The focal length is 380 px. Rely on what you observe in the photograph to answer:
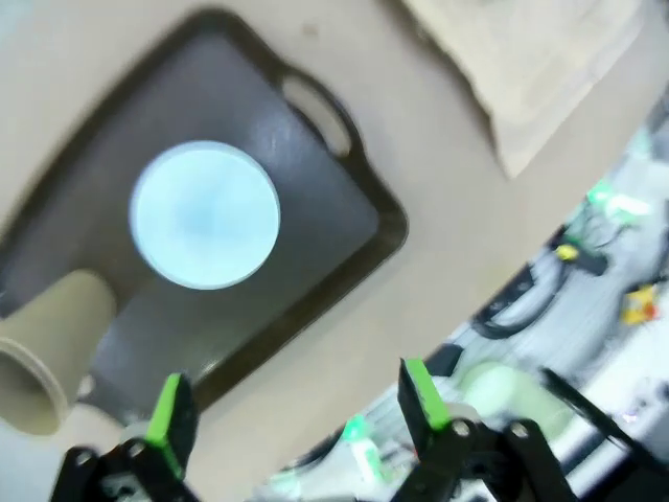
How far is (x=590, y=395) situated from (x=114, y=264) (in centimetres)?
95.9

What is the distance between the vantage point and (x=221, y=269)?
29.6cm

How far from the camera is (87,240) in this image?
31.5 centimetres

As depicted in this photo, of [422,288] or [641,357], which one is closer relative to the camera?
[422,288]

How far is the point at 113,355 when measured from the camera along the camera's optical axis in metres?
0.36

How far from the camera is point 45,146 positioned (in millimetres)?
279

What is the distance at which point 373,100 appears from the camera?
332 millimetres

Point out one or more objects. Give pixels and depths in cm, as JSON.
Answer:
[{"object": "tray", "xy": [315, 200], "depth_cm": 34.9}, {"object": "tan cup", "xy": [47, 357], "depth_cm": 19.1}, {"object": "blue bowl", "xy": [206, 214], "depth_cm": 28.2}]

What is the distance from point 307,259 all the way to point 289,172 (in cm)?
8.7

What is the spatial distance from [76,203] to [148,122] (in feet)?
0.34

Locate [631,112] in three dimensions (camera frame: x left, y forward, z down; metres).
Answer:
(-0.443, 0.391, -0.213)

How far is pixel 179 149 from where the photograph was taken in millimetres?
308

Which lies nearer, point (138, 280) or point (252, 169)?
point (252, 169)

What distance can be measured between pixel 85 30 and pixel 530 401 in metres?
0.84

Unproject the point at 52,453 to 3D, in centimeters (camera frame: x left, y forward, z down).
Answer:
(39.0, 38.7, 27.6)

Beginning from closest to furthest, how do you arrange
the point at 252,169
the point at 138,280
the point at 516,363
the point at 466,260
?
1. the point at 252,169
2. the point at 138,280
3. the point at 466,260
4. the point at 516,363

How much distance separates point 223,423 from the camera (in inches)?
16.40

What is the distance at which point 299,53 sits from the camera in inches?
11.99
